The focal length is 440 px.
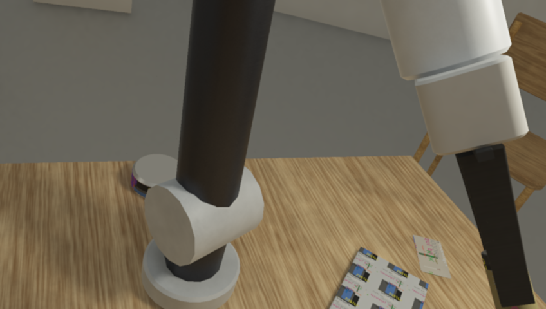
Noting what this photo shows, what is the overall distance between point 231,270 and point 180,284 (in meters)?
0.07

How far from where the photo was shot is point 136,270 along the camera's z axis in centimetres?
59.8

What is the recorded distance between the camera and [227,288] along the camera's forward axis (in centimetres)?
57.1

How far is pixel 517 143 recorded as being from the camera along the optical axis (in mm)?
1681

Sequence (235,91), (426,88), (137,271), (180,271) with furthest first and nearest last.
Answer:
(137,271) → (180,271) → (235,91) → (426,88)

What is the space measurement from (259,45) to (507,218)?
0.824ft

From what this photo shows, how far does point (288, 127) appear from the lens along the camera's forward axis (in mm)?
2250

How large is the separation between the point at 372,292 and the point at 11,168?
22.85 inches

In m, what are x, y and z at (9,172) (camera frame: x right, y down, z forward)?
(-0.401, 0.028, 0.678)

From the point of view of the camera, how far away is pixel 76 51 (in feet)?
7.60

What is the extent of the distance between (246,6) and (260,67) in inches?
2.64

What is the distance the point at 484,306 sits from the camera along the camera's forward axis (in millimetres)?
711

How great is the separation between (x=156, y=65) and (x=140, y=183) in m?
1.85

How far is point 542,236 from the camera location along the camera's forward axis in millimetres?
2056

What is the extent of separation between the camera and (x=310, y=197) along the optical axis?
818mm

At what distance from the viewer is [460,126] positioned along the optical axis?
0.24 m

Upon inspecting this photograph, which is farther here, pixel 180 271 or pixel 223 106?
pixel 180 271

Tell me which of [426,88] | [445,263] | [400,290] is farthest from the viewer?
[445,263]

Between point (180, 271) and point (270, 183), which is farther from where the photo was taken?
point (270, 183)

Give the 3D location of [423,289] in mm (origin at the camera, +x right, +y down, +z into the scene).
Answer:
(234, 209, 687)

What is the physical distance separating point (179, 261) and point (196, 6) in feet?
0.92

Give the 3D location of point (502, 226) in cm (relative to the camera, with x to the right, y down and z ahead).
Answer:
(13.8, 4.3, 26.8)

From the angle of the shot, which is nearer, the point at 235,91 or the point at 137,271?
the point at 235,91
